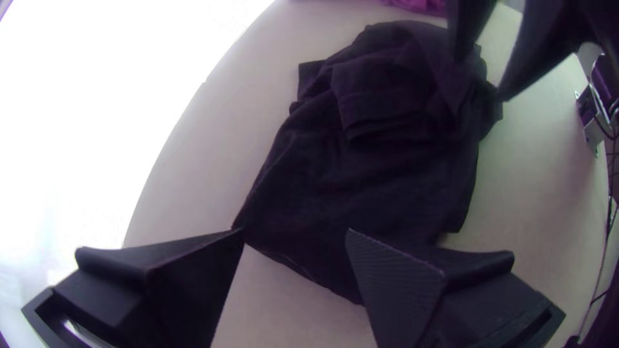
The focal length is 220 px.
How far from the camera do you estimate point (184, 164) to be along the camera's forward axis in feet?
0.994

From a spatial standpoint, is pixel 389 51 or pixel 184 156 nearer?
pixel 389 51

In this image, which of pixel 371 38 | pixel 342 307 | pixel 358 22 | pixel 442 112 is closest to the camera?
pixel 442 112

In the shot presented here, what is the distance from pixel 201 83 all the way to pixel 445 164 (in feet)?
1.291

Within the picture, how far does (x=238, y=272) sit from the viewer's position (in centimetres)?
22.3

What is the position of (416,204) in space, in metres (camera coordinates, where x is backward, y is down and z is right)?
(-0.154, 0.021, 0.096)

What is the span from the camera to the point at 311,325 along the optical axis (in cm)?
18.1

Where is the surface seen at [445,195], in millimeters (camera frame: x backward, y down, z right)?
(-153, 14, 126)

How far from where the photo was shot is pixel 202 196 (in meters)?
0.272

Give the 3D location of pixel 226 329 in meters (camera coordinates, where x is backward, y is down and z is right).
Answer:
(-0.206, 0.175, -0.078)

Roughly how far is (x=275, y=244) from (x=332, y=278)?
0.182 feet

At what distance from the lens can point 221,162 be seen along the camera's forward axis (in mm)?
278

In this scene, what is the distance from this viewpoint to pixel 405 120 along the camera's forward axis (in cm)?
16.5

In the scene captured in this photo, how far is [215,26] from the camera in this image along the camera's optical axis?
0.401 m

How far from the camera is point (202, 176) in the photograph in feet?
0.925

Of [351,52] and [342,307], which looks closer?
[342,307]

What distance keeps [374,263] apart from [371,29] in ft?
0.895

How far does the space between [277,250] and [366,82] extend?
16.6 cm

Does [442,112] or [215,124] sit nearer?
[442,112]

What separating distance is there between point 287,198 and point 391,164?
8.9 cm

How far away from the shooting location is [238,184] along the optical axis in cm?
25.8

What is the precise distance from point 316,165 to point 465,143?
138mm

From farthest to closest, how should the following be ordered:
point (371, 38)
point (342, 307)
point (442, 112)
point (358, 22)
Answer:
point (358, 22), point (371, 38), point (342, 307), point (442, 112)
